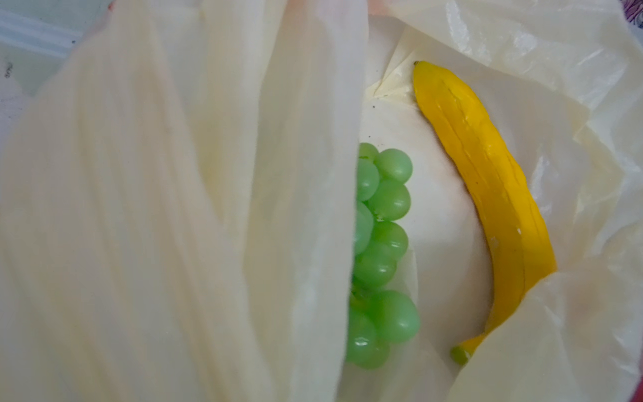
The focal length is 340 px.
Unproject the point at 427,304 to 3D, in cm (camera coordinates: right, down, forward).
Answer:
(5.9, 5.6, 21.7)

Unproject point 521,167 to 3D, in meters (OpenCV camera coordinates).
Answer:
(0.136, -0.023, 0.268)

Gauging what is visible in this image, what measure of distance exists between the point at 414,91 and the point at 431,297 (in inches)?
5.62

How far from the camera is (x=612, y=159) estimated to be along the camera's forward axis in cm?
23.5

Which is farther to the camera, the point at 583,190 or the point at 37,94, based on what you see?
the point at 583,190

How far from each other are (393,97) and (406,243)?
131 mm

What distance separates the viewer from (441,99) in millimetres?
263

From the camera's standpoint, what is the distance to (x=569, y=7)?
0.681 feet

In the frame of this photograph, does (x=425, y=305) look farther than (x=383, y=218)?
Yes

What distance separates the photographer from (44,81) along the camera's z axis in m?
0.14

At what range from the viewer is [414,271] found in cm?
21.7

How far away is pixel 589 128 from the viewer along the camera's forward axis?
23.1 cm

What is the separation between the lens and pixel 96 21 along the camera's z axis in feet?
0.53

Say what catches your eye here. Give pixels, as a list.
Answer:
- plastic bag [154, 218]

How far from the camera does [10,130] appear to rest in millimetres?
130

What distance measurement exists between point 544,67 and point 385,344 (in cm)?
18.2

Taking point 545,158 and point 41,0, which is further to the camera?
point 545,158

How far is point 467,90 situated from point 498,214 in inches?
3.27
